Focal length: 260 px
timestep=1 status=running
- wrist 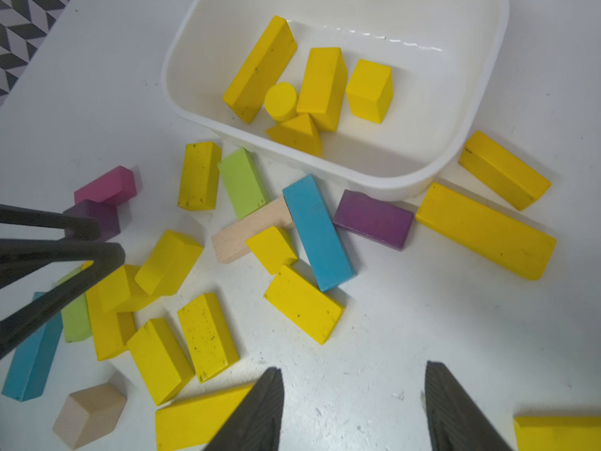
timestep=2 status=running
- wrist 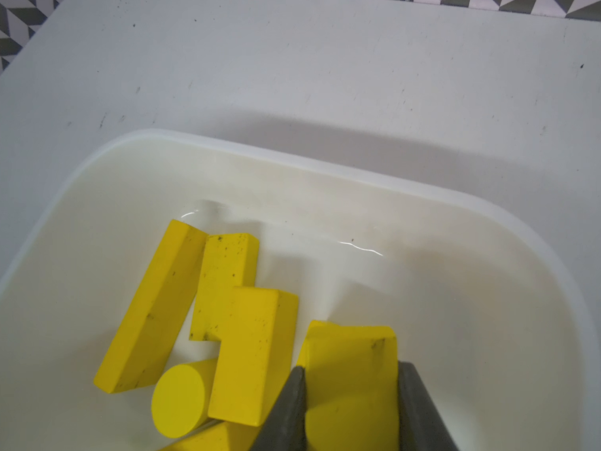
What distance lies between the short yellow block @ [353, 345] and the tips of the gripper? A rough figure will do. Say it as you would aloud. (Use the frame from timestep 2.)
Two centimetres

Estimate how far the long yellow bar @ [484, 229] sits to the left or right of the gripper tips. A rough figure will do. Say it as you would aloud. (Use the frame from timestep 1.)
Right by ten centimetres

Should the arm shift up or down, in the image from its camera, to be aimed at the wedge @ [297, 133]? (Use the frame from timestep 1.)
Up

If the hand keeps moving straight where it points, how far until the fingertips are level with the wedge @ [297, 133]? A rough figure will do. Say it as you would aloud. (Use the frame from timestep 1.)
Seventeen centimetres

